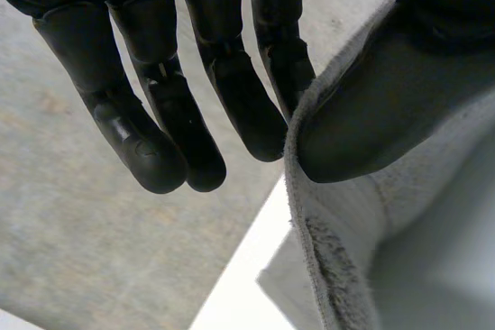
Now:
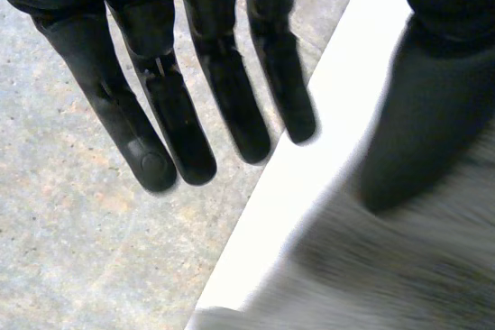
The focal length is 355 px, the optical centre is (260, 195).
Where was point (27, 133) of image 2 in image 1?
[111, 167]
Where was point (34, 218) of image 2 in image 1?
[109, 223]
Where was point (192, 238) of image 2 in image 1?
[211, 246]
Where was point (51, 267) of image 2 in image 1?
[118, 257]
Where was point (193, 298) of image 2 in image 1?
[208, 288]
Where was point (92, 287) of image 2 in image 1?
[141, 273]
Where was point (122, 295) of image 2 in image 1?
[160, 281]
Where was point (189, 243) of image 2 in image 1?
[209, 249]
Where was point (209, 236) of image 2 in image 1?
[223, 246]
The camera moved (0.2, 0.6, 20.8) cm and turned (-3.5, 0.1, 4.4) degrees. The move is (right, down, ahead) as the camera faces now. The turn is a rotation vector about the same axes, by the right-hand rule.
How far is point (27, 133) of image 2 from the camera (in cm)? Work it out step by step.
In image 1: (111, 167)
Lens distortion: small
Without the rotation = (111, 167) rotated by (3.5, -0.1, -4.4) degrees = (107, 157)
Parallax in x = 107 - 27 = 80 px
Pixels from centre = 107 - 260 = -153 px
Depth = (focal length · move right - pixels from centre · move ahead) / parallax = (355 · 0.2 - (-153) · 20.8) / 80 = (71 - (-3182.4)) / 80 = 3253.4 / 80 = 40.7 cm
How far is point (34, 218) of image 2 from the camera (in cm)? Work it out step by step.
In image 1: (109, 223)
Lens distortion: small
Without the rotation = (109, 223) rotated by (3.5, -0.1, -4.4) degrees = (111, 213)
Parallax in x = 111 - 34 = 77 px
Pixels from centre = 111 - 260 = -149 px
Depth = (focal length · move right - pixels from centre · move ahead) / parallax = (355 · 0.2 - (-149) · 20.8) / 77 = (71 - (-3099.2)) / 77 = 3170.2 / 77 = 41.2 cm
